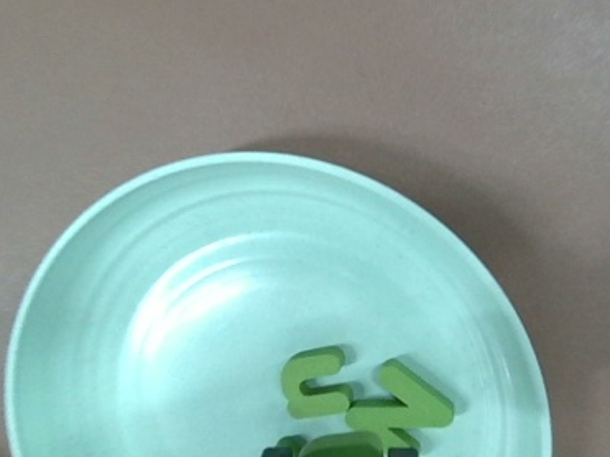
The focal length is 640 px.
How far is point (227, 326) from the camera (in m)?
0.243
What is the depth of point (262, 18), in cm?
22.7
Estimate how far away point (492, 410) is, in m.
0.224
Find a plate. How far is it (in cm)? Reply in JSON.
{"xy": [222, 265], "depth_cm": 23.8}
